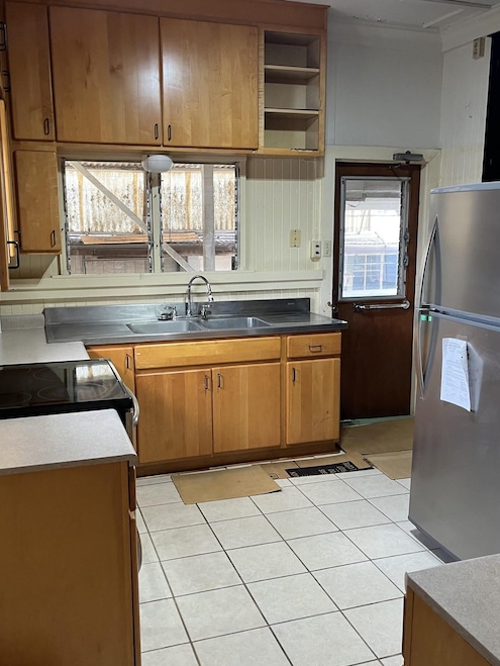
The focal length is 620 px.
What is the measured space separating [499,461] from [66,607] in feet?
5.55

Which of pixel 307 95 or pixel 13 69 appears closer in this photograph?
pixel 13 69

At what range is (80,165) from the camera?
3.81 metres

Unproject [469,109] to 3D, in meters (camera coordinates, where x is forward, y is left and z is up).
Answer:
(4.22, -1.50, 1.53)

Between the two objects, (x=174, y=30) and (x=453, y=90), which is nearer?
(x=174, y=30)

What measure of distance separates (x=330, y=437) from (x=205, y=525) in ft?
4.02

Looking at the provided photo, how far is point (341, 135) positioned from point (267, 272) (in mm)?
1087

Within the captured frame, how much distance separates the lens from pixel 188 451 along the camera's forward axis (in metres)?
3.72

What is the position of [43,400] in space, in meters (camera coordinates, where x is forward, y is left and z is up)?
(2.21, 0.73, -0.24)

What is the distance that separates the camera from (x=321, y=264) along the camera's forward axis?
14.3 ft

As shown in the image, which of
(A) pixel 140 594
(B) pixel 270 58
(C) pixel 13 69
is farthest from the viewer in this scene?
(B) pixel 270 58

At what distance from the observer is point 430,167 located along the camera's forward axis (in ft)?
14.9

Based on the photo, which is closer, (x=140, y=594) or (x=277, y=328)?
(x=140, y=594)

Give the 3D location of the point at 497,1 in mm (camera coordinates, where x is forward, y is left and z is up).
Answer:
(3670, -1475, 1974)

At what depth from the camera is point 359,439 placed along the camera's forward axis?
4.36 metres

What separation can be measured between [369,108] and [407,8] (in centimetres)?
69

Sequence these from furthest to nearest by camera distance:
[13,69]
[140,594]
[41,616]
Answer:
[13,69] > [140,594] > [41,616]

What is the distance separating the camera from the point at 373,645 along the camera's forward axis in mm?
2240

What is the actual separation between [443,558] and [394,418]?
6.55ft

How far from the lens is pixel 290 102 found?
13.6ft

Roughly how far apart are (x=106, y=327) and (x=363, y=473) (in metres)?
1.81

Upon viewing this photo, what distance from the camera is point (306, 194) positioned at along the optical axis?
14.1 ft

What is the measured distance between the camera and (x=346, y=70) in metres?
4.25
